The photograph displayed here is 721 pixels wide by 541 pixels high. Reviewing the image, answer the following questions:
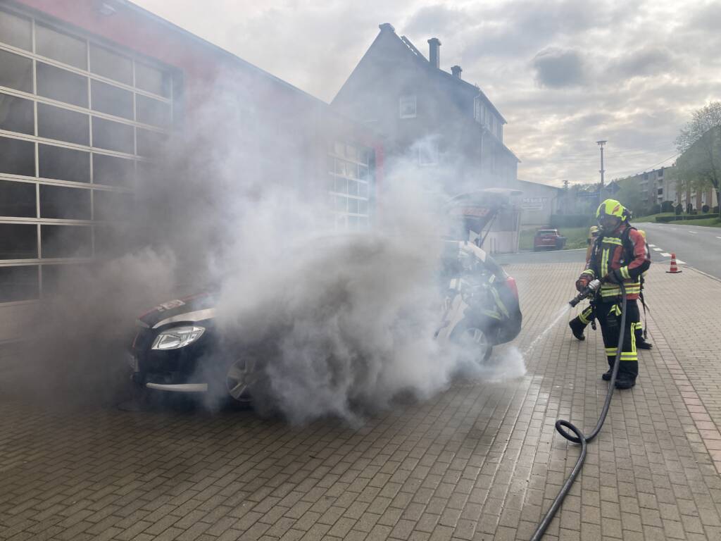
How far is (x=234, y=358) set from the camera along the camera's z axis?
4574mm

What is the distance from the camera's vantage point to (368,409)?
15.4 ft

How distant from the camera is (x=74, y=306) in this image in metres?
6.18

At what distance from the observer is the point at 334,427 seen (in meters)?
4.30

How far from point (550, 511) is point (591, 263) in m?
3.51

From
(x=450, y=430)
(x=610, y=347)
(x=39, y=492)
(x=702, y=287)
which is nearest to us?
(x=39, y=492)

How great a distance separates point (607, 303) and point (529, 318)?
13.3 feet

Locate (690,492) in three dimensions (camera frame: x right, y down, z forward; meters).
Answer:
(1.94, 1.30, 3.12)

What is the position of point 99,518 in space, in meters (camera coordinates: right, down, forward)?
(-1.45, 1.37, 2.95)

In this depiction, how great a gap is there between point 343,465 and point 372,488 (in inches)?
15.0

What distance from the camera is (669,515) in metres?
2.87

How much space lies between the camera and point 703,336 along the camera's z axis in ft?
24.1

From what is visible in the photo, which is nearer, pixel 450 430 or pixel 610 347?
pixel 450 430

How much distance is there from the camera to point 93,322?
597cm

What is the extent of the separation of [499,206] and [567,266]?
993cm

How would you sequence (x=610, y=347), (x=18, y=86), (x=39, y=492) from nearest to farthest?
(x=39, y=492), (x=610, y=347), (x=18, y=86)

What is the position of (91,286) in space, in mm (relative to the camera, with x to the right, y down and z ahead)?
(-3210, 189, 6320)

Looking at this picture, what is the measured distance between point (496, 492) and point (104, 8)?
760 cm

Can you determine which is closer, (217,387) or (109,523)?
(109,523)

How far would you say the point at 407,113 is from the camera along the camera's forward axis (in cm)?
1230

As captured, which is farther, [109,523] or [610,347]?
[610,347]

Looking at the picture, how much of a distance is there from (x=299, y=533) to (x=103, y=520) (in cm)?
110

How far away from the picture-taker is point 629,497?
3.07 m
